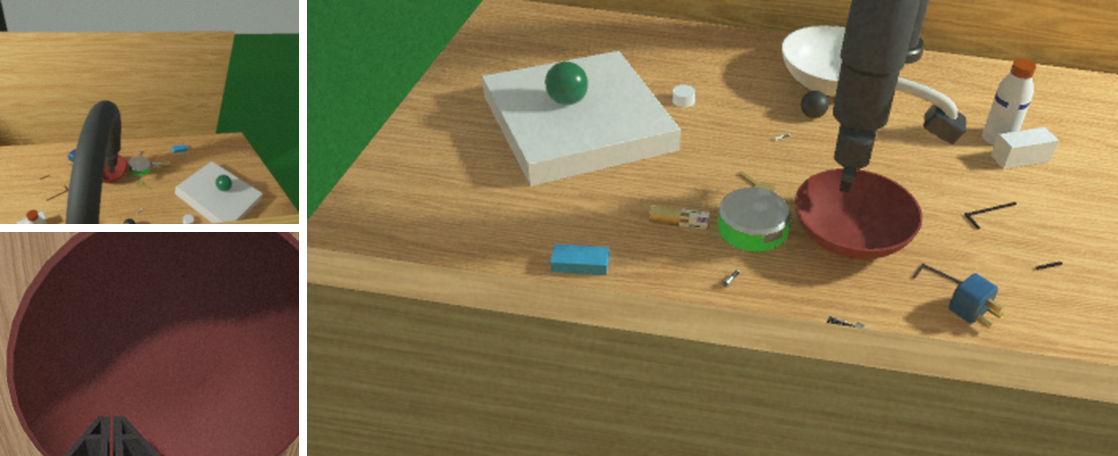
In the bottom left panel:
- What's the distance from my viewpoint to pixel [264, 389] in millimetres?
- 160 mm.
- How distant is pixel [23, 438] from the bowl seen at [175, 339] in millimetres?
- 117 mm.
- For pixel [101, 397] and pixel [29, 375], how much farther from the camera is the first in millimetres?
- 37 mm.
